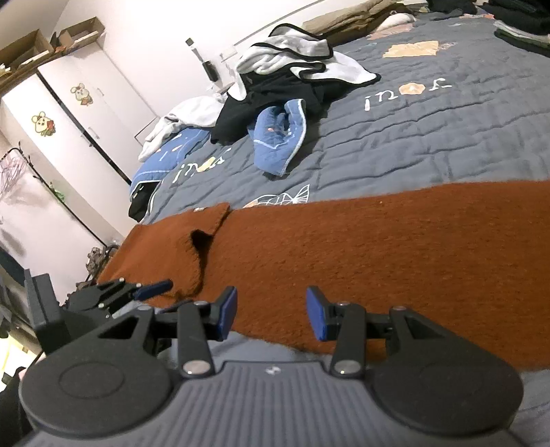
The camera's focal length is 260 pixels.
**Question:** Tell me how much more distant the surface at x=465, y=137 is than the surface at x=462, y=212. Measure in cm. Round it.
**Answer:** 7 cm

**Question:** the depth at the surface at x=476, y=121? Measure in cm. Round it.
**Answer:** 27 cm

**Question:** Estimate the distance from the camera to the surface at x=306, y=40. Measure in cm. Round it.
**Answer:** 55 cm

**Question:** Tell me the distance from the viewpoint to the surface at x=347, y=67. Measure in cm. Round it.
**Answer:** 58 cm

